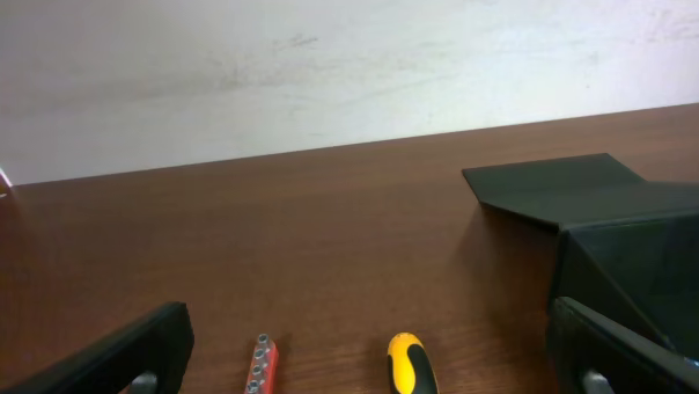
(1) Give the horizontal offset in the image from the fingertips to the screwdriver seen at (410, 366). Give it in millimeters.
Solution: 25 millimeters right
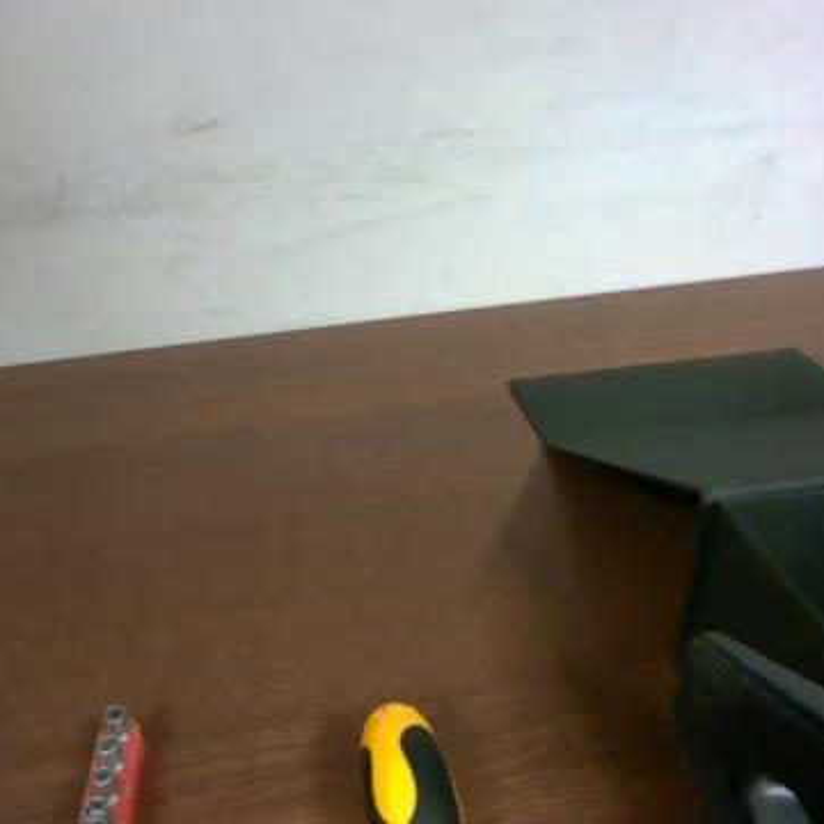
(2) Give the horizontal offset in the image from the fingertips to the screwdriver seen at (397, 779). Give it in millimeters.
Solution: 22 millimeters right
